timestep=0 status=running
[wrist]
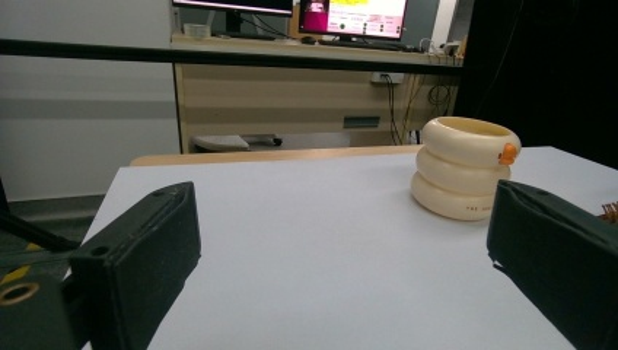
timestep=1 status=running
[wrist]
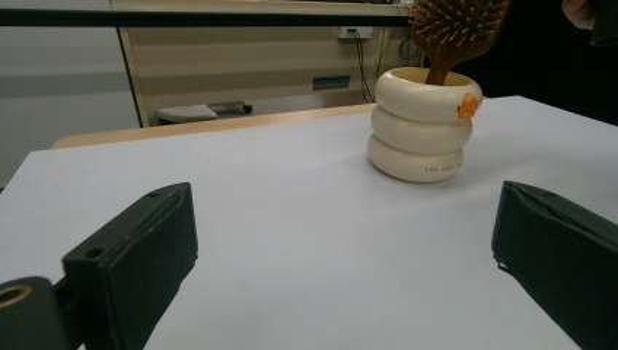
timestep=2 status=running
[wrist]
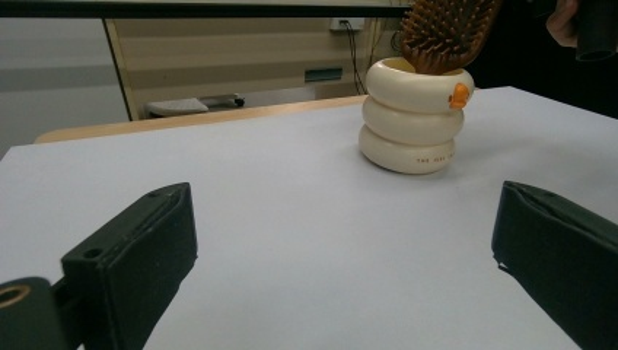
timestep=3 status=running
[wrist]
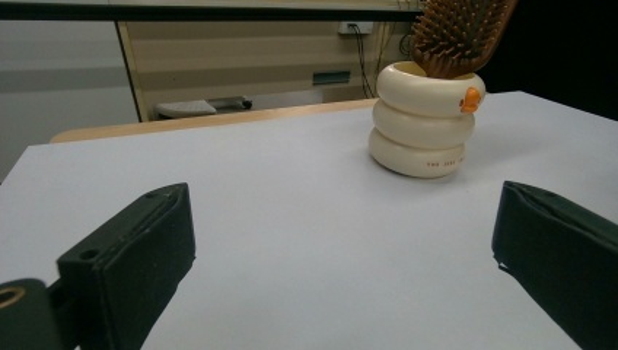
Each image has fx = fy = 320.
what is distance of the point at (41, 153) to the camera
It's about 13.1 inches away.
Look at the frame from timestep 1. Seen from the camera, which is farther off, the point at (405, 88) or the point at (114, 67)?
That's the point at (114, 67).
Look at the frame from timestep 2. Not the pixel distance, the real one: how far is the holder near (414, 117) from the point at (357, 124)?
I get 5.7 inches.
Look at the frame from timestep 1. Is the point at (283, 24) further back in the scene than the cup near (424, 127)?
yep
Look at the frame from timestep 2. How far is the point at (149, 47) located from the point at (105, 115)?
~12.6 inches
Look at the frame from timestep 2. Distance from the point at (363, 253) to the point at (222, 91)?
It comes to 53.4 inches.
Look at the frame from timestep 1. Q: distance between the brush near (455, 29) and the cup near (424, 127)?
Looks like 3.7 inches.
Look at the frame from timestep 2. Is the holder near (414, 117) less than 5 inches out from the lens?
nope
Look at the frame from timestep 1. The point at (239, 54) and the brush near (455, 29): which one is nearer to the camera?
The brush near (455, 29), by the look of it.
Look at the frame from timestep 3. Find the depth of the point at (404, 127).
Approximately 11.8 inches.
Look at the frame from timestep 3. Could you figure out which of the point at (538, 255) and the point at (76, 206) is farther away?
I think the point at (76, 206).
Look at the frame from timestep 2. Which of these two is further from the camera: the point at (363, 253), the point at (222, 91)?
The point at (222, 91), I'd say.
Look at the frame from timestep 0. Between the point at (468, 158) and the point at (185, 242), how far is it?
About 12.3 inches.
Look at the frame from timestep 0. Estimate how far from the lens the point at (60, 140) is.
Roughly 48.2 inches.
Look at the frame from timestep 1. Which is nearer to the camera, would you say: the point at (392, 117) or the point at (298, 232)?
The point at (298, 232), it seems.
